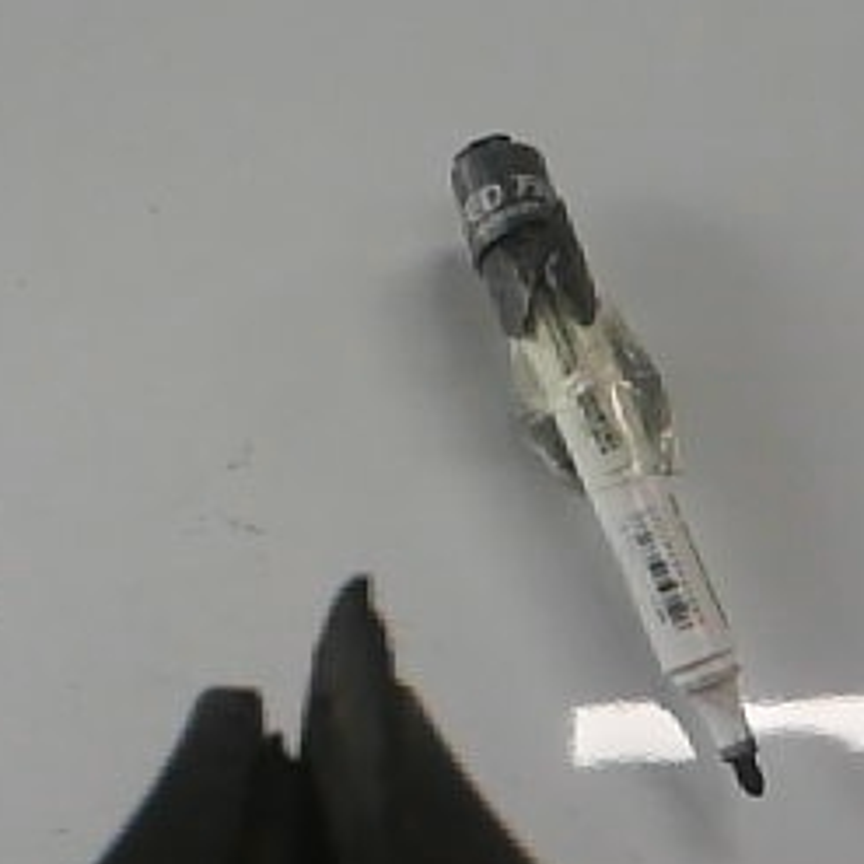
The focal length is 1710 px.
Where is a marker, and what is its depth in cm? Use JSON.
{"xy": [585, 386], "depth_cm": 33.0}
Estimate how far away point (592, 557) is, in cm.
34.6
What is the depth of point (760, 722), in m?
0.33
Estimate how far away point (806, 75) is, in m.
0.37
